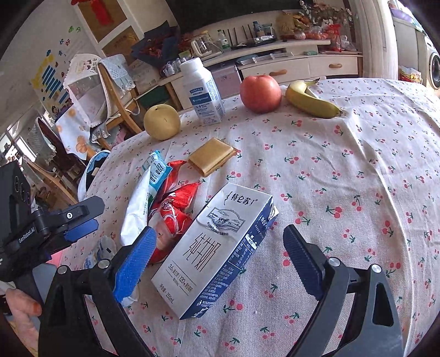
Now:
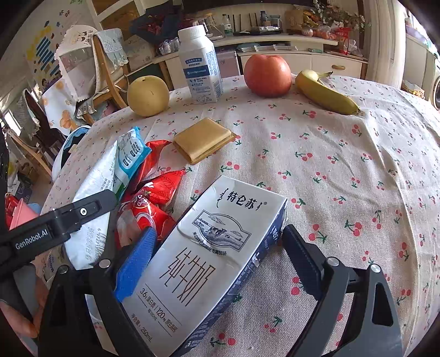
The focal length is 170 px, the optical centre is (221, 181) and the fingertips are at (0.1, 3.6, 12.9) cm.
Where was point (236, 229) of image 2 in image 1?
[235, 218]
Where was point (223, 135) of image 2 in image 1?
[227, 151]
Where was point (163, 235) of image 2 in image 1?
[183, 229]
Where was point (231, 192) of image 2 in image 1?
[234, 194]
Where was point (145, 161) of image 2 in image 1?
[167, 177]
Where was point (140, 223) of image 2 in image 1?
[166, 222]
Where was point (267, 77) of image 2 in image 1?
[260, 96]
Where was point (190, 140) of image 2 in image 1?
[201, 157]
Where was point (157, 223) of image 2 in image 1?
[178, 221]
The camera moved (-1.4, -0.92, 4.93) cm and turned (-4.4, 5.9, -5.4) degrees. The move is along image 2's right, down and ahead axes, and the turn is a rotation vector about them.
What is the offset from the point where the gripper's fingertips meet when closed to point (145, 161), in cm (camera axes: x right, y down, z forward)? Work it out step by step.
In image 1: (167, 177)
Lens distortion: small
With the camera's turn undone = (167, 177) rotated by (4.4, -5.9, 5.4) degrees = (148, 157)
Parallax in y = 157 - 161 = -4 px, too small to triangulate
Depth by eye ≈ 14.8 cm
Right of the camera ≈ -7.2 cm
Down from the camera ≈ -1.9 cm
From the fingertips = (right, down, depth) - fingertips = (-7.2, -1.9, 14.8) - (0.1, 3.6, 12.9) = (-7.3, -5.5, 1.9) cm
Would closing now pinch that exact spot? no
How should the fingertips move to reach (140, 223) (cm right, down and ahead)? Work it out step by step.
In image 1: (166, 222)
Lens distortion: too large to triangulate
Depth by eye ≈ 11.4 cm
Right of the camera ≈ -6.0 cm
Down from the camera ≈ 3.2 cm
From the fingertips = (right, down, depth) - fingertips = (-6.0, 3.2, 11.4) - (0.1, 3.6, 12.9) = (-6.1, -0.4, -1.5) cm
Would closing now pinch that exact spot? no
